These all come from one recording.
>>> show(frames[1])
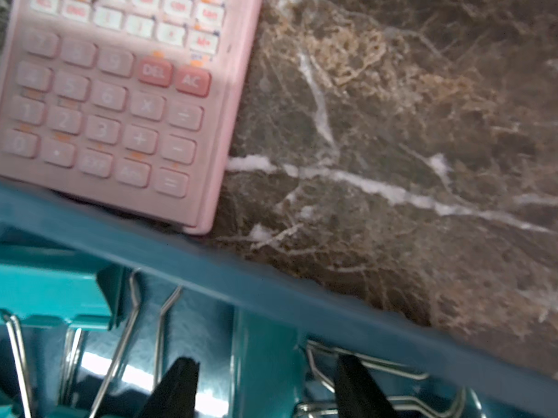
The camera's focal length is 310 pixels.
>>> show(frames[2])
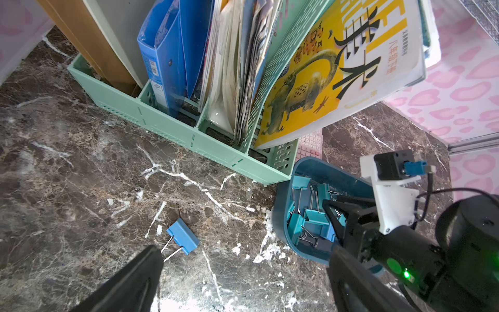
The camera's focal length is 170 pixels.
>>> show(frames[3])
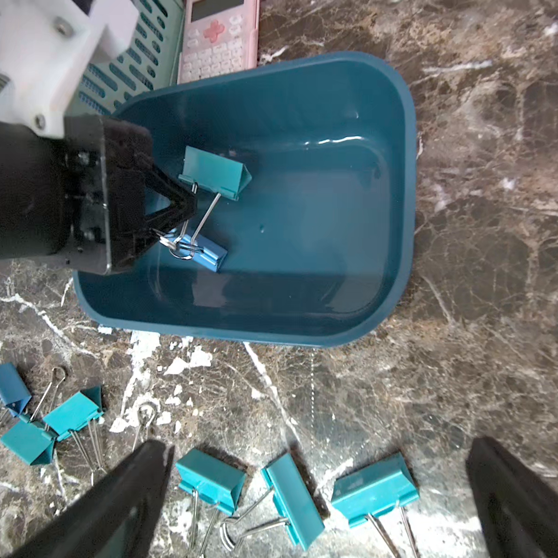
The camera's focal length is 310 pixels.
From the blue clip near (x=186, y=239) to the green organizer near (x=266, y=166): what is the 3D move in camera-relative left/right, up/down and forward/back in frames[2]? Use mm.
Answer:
124 mm to the right, 108 mm up, 3 mm back
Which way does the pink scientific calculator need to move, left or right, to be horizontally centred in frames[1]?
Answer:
Right
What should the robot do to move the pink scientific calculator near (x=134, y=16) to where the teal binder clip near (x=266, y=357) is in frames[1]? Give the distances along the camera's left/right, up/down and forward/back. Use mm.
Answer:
43 mm to the right, 106 mm down, 6 mm forward
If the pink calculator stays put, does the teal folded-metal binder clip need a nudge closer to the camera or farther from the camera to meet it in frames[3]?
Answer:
Farther
